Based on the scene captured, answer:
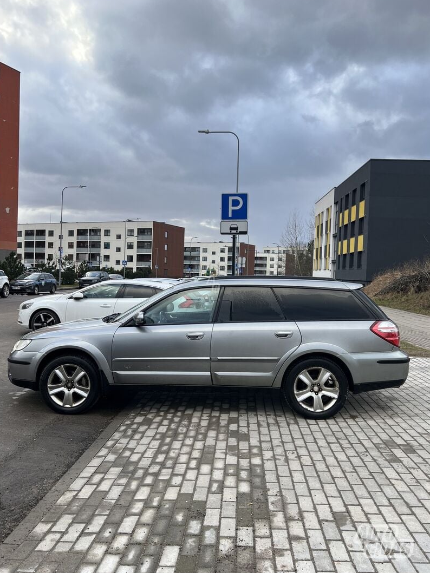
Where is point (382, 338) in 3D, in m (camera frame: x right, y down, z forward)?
(1.90, 0.59, 5.16)

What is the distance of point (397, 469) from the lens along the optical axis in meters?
3.85

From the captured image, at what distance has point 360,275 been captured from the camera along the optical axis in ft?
131

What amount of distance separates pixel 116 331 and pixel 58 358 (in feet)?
2.40

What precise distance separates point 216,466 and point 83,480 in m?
1.10

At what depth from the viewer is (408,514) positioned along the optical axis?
3105 mm

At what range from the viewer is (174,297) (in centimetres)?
552

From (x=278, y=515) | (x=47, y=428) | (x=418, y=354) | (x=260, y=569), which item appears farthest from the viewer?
(x=418, y=354)

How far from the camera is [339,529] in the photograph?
9.55 ft

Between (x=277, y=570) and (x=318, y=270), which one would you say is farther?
(x=318, y=270)

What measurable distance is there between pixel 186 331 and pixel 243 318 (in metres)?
0.68

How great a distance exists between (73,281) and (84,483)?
50.6 meters

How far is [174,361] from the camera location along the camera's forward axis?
517cm

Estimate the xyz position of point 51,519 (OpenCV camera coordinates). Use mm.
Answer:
(-1093, 1554, 3028)

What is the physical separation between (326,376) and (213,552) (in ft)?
9.12

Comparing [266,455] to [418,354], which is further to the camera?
[418,354]

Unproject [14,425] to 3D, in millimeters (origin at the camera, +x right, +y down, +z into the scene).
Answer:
(-2212, 1529, 4996)

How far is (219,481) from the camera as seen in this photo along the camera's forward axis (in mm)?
3575

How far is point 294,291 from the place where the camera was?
5434 mm

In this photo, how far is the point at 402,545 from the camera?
275cm

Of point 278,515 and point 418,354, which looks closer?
point 278,515

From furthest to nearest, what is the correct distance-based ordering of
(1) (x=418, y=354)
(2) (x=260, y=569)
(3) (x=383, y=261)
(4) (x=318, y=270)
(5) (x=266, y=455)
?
(4) (x=318, y=270) → (3) (x=383, y=261) → (1) (x=418, y=354) → (5) (x=266, y=455) → (2) (x=260, y=569)

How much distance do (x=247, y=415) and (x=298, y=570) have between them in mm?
2767
